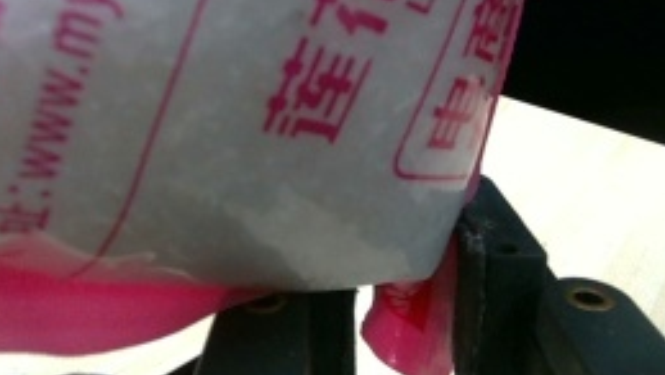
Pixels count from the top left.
Q: what is distance of pixel (566, 345) to the camera
Give it in cm. Digits only.
A: 6.5
Q: Work out how far pixel (481, 283) is from the camera's viewpoint. Give it in cm. Digits only.
A: 7.5
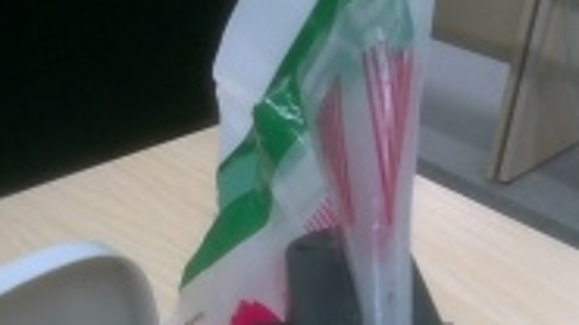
Q: what is distance of pixel (183, 51) to the camera
Give it in cm. Digits only.
A: 93.2
Q: Work out how far pixel (54, 239) is from the camera's viewpoint. Give it in cm. Digits only.
A: 49.4
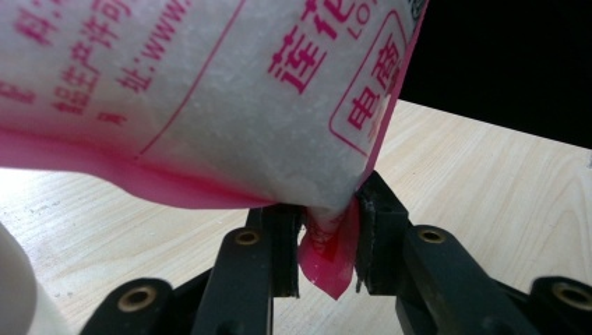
Q: what is distance of pixel (106, 275) to the camera
Give it in cm. Digits only.
A: 15.7
Q: Work out how far pixel (208, 246) is from the camera's viewpoint. Give it in cm. Digits only.
A: 17.2
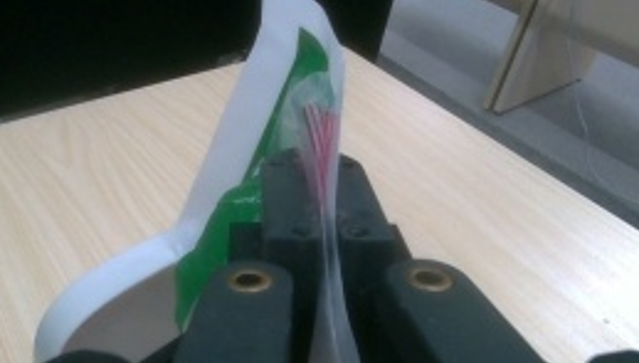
Q: what is distance of pixel (447, 245) to the camera
Give it in cm. Digits only.
A: 41.5
Q: Work out how far pixel (440, 92) is from the camera's viewpoint. Give it in cm. Digits only.
A: 205.0
